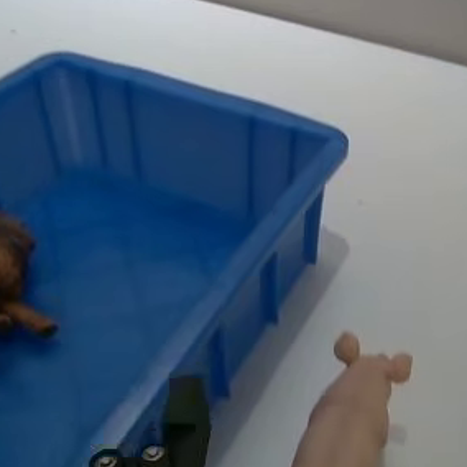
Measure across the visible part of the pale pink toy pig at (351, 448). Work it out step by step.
Real size ≈ 2.7 cm
Endpoints: (306, 430), (379, 460)
Size in pixels = √((379 - 306)² + (460 - 430)²) = 79 px
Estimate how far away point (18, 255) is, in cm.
30.0
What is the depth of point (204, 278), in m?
0.334
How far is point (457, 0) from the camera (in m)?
0.526
